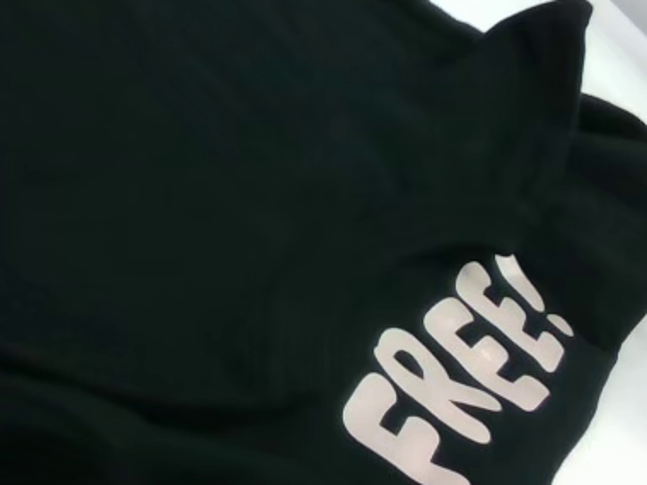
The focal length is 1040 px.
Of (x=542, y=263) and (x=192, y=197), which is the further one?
(x=542, y=263)

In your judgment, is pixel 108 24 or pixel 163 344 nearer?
pixel 163 344

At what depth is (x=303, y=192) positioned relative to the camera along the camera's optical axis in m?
0.41

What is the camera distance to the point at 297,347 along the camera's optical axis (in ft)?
1.15

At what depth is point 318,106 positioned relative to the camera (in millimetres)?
464

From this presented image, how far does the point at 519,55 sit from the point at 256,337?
289 mm

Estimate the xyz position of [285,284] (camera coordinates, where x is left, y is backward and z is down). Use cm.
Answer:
(1.3, -36.8, 1.5)

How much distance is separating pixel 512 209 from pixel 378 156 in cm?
7.3

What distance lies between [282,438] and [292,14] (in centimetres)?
24.9

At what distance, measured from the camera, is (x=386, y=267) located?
415 mm

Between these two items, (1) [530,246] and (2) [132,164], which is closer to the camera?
(2) [132,164]

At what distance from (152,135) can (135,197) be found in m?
0.04

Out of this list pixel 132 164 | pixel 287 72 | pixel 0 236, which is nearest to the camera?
pixel 0 236

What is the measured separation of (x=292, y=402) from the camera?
0.33 m

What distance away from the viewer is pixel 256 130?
0.42 meters

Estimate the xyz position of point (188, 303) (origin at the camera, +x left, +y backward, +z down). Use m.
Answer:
(0.043, -0.331, 0.020)

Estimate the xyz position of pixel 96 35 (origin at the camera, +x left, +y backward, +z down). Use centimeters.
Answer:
(8.7, -39.6, -8.0)

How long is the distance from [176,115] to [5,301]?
0.433 ft

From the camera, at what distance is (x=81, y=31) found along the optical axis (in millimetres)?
391

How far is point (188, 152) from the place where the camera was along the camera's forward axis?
0.39 metres

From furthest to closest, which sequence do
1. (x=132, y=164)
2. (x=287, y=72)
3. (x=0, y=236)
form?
(x=287, y=72)
(x=132, y=164)
(x=0, y=236)

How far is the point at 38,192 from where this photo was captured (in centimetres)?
32.3
